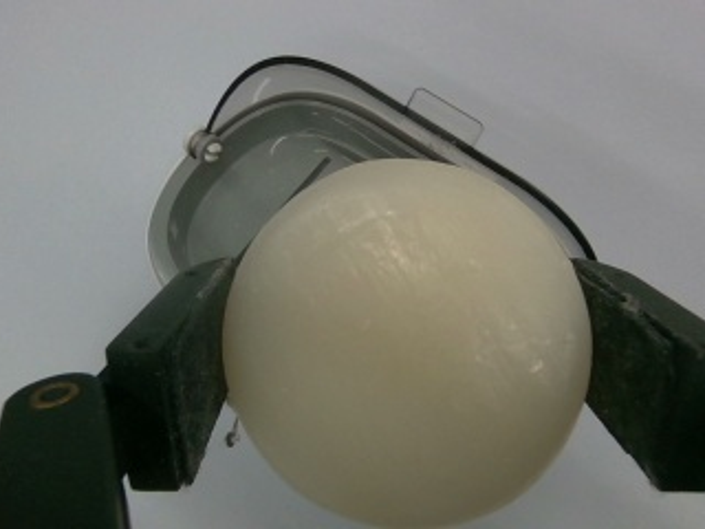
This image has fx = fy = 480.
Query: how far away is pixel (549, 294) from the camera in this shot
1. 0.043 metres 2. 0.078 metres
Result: 2. 0.078 metres
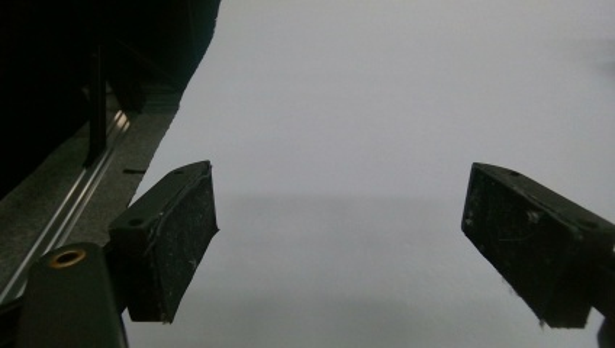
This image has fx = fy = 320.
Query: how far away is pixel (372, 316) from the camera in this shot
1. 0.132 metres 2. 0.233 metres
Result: 1. 0.132 metres
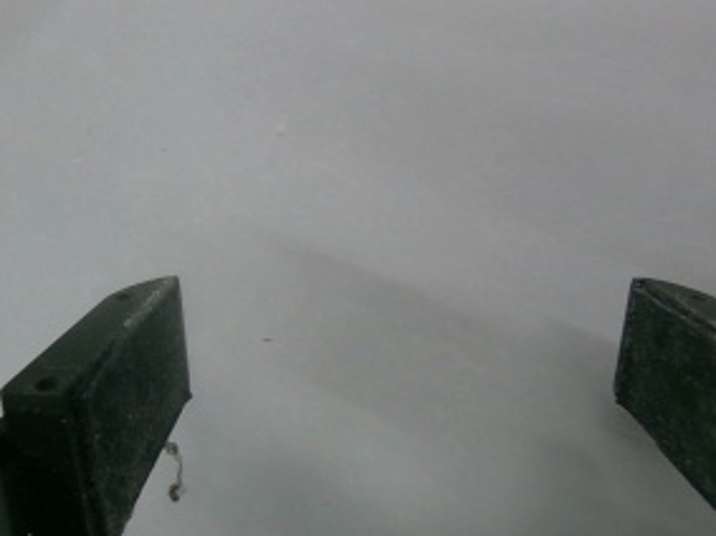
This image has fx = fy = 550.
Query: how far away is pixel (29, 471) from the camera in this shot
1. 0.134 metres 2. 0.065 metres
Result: 2. 0.065 metres
